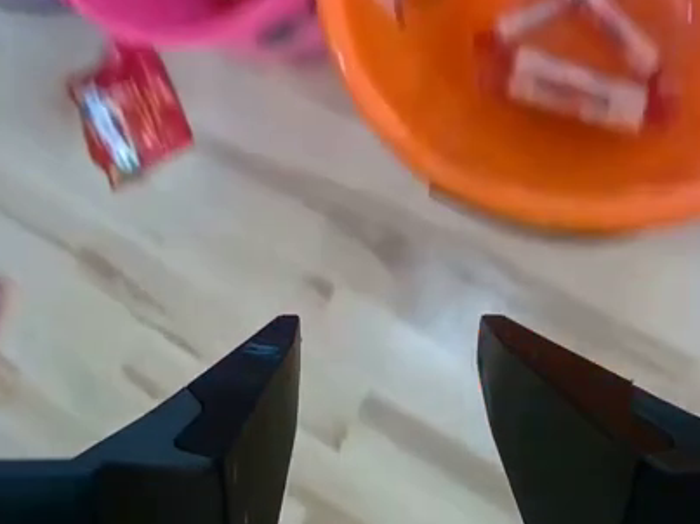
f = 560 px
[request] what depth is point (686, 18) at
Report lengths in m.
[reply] ~0.241 m
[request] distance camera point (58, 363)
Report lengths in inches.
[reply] ~15.8 in
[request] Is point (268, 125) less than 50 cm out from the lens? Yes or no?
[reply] yes
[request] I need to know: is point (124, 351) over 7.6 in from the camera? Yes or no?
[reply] yes
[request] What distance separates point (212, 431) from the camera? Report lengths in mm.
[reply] ~64 mm
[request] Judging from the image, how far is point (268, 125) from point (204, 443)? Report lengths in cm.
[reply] ~28.8 cm
